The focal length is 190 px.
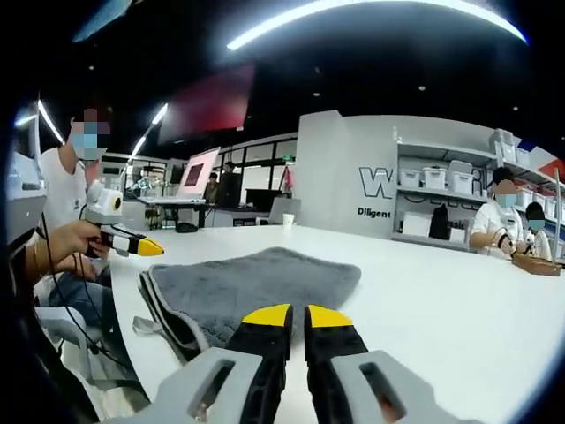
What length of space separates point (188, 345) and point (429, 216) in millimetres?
2579

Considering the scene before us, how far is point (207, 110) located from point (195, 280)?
0.795m

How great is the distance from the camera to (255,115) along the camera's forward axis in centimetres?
332.0

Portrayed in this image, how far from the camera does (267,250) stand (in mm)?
455

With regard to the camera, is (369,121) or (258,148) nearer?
(369,121)

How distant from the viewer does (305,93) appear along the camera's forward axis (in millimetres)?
2461

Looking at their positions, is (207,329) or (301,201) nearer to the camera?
(207,329)

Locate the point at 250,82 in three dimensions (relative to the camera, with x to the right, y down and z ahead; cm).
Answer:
(-18.1, -60.3, 63.2)

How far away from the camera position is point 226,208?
2.695 metres

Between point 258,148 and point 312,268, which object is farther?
point 258,148

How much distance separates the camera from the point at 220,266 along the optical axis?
320 mm

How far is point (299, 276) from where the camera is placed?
1.043 feet

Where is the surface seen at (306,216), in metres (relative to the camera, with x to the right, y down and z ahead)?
(0.244, -0.072, 3.047)

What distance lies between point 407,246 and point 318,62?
7.677 feet

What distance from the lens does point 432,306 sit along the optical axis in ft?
0.737

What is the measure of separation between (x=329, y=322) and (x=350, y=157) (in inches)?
121.29

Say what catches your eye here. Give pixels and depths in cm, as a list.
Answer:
- towel [256, 283]: 27.2 cm

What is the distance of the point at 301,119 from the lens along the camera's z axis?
10.028 feet
